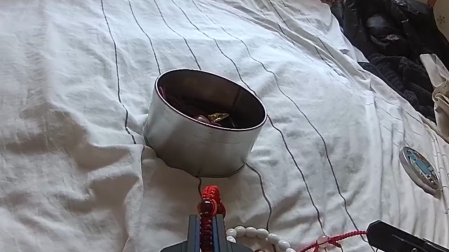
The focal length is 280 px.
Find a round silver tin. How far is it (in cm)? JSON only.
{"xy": [207, 127], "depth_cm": 19.3}
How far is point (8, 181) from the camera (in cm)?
15.0
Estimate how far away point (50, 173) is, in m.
0.165
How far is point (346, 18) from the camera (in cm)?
75.6
